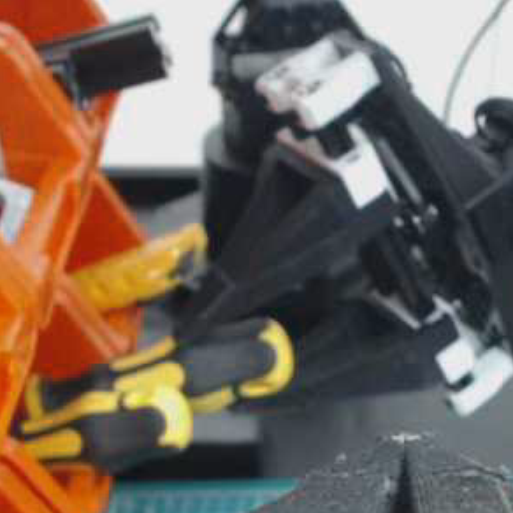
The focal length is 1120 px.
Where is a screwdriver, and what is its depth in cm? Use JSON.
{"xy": [245, 359], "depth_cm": 37.8}
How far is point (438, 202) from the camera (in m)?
0.383
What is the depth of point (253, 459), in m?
0.592
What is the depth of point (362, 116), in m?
0.373
